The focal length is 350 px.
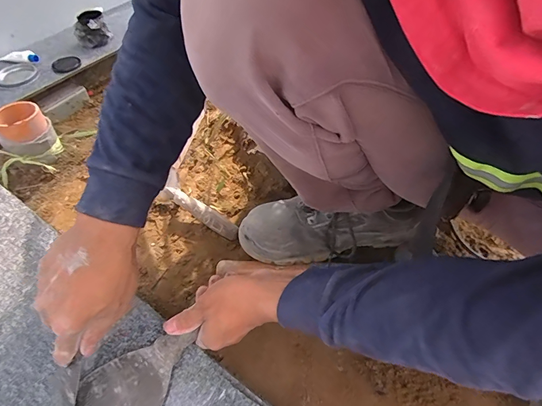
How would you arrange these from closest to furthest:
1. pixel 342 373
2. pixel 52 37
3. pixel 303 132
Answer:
1. pixel 303 132
2. pixel 342 373
3. pixel 52 37

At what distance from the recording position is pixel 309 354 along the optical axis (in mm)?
482

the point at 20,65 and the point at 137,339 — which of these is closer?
the point at 137,339

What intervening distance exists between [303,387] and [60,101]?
0.793 metres

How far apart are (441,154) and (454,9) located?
16.1 cm

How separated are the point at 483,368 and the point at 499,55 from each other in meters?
0.171

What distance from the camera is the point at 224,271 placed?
0.538 metres

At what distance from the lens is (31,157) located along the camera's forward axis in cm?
65.0

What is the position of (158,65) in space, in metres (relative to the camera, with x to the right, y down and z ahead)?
(-0.094, -0.114, 0.288)

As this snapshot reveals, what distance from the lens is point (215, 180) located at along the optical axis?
2.220ft

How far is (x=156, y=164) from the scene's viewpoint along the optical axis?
310 millimetres

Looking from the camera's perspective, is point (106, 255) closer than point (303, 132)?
No

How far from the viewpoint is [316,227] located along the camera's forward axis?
1.725 ft

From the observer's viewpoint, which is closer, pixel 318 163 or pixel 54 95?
pixel 318 163

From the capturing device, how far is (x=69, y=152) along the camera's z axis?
0.706 metres

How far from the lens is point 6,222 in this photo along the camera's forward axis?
49.8cm

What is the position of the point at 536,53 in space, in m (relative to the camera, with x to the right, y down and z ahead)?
(0.103, -0.059, 0.148)

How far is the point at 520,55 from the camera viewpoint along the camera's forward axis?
0.149m

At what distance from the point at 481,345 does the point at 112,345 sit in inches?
14.09

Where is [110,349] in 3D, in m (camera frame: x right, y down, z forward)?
(-0.183, 0.166, 0.384)

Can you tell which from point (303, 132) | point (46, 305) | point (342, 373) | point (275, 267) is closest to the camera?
point (303, 132)

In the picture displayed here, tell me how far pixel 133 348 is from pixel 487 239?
0.576m

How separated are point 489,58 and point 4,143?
778 millimetres
